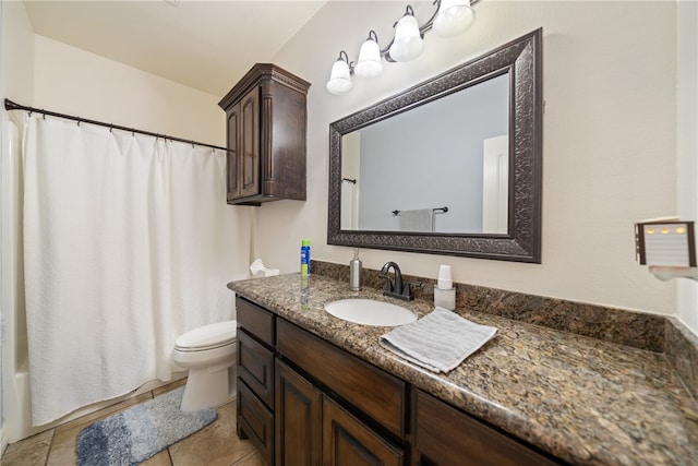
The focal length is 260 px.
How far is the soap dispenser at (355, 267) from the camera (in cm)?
123.4
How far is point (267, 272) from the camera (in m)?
1.778
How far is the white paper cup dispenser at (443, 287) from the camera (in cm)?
93.7
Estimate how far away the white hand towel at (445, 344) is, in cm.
64.6
